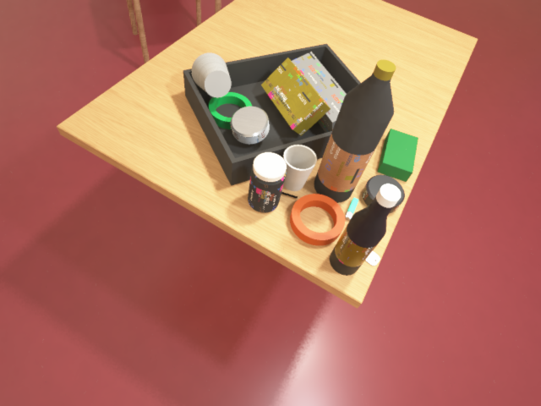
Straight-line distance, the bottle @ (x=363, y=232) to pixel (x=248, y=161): 28.3 centimetres.
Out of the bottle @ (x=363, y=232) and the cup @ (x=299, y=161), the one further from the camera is the cup.
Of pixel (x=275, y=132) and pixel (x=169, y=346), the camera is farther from pixel (x=169, y=346).
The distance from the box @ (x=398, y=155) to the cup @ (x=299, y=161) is 24.0 centimetres.
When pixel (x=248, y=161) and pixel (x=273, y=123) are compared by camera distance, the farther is pixel (x=273, y=123).
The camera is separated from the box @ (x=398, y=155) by 84.6 centimetres.
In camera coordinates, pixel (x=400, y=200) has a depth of 77.4 centimetres.
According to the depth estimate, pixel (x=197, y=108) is 84.8 centimetres from the camera.
